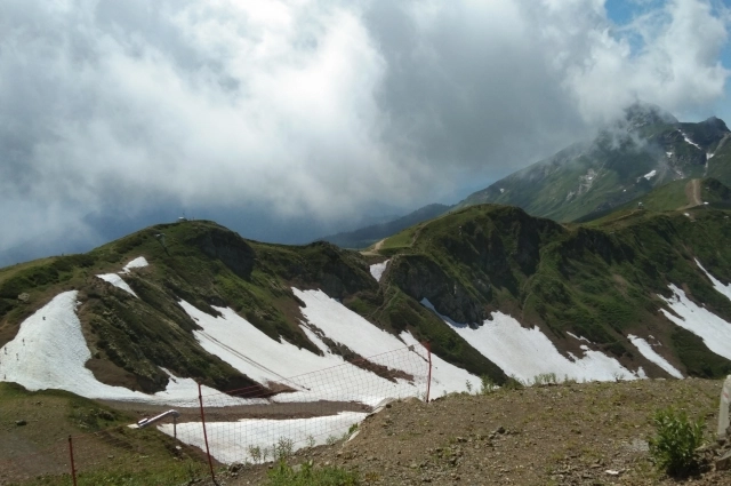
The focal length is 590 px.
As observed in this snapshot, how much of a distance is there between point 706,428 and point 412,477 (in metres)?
7.45

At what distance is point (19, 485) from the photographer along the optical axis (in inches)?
870

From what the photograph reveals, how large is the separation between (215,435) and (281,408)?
16.2 metres

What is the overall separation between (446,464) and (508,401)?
18.6ft

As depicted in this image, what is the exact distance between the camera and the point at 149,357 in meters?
53.6

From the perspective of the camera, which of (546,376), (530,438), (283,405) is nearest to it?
(530,438)

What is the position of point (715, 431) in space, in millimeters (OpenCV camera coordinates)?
(8424, 4535, 14312)

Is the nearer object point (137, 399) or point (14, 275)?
point (137, 399)

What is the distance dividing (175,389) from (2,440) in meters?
23.0

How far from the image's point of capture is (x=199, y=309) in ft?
261

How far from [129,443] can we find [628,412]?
79.1 feet

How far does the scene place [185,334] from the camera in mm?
65562

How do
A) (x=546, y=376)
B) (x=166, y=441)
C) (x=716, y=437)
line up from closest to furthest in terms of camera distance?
(x=716, y=437), (x=546, y=376), (x=166, y=441)

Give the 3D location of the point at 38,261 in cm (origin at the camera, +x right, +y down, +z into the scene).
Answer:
(-3789, 212, 6888)

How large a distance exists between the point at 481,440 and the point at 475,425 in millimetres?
1372

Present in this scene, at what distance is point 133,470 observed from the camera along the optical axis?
77.3 ft

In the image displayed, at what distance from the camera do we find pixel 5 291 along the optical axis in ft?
181

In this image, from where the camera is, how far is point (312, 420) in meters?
47.5

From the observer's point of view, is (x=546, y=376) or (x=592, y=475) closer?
(x=592, y=475)

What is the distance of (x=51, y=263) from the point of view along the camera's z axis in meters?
66.2

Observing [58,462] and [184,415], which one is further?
[184,415]

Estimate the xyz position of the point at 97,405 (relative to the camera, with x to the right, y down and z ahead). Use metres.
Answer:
(-17.20, 10.41, 38.19)

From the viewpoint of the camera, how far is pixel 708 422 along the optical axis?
15.5 meters
